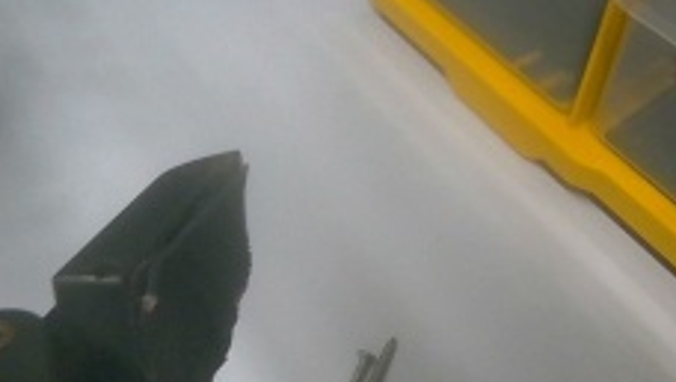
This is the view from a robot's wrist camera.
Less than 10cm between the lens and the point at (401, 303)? No.
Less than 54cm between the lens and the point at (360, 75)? Yes.
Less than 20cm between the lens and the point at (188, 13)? No.
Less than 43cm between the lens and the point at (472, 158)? Yes.
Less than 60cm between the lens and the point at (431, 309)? Yes.
